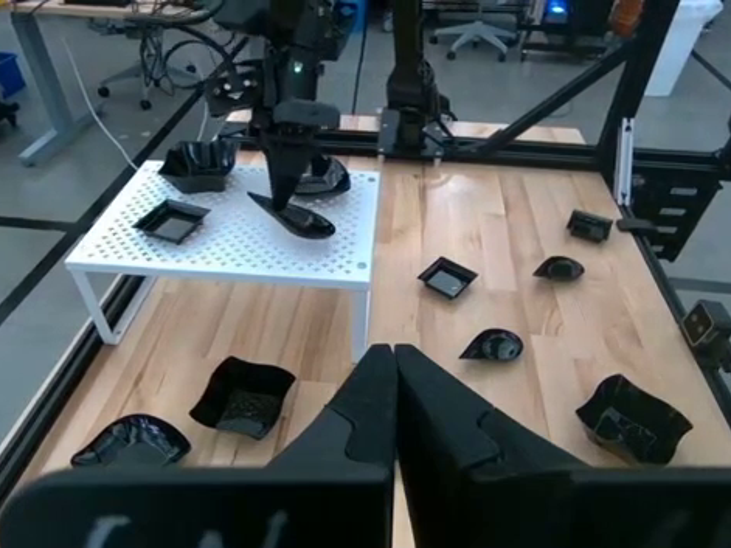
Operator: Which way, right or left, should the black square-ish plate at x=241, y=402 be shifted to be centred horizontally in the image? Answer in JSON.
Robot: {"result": "right"}
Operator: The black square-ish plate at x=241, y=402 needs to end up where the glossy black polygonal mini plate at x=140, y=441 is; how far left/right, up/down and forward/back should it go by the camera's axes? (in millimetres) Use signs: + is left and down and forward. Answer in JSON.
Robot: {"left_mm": 89, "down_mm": 28, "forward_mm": -45}
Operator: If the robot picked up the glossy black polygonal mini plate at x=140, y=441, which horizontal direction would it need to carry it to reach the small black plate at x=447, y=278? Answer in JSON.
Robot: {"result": "right"}
